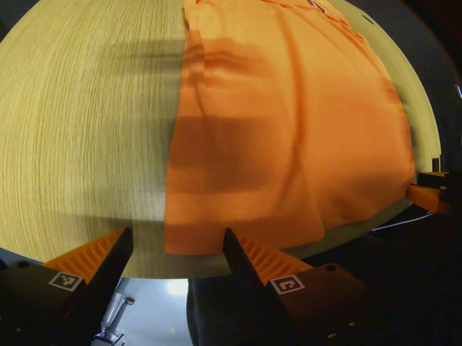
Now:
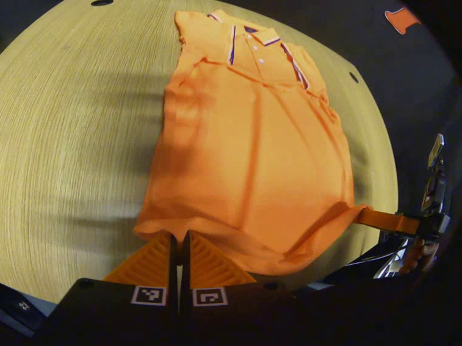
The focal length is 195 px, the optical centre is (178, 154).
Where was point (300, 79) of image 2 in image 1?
[315, 5]
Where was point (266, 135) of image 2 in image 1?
[299, 40]
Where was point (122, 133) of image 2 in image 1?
[146, 45]
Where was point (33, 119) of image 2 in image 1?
[51, 59]
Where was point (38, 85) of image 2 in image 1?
[54, 36]
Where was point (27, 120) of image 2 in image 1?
[45, 62]
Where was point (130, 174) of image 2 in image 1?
[161, 77]
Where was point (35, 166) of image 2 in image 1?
[53, 95]
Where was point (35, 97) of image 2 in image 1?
[52, 44]
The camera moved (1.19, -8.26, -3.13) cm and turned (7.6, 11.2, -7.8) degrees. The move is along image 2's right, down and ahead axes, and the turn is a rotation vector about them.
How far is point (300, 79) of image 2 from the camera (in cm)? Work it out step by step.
Same point in image 1: (315, 5)
Lens distortion: too large to triangulate
Estimated depth ≈ 29.3 cm
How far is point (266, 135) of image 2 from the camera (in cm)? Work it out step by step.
Same point in image 1: (299, 40)
Lens distortion: too large to triangulate
Estimated depth ≈ 23.6 cm
